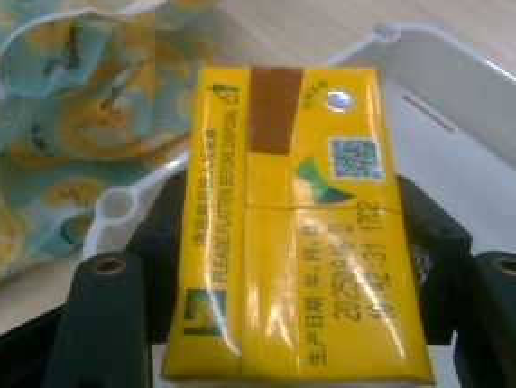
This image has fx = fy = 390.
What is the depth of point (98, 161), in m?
0.183
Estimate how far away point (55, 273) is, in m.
0.175
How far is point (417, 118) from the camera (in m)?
0.224
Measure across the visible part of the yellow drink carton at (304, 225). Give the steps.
Real size ~ 4.1 cm
Opposite edges: (183, 224), (403, 227)
Size in the image = sqrt((403 - 183)**2 + (227 - 224)**2) = 220 px
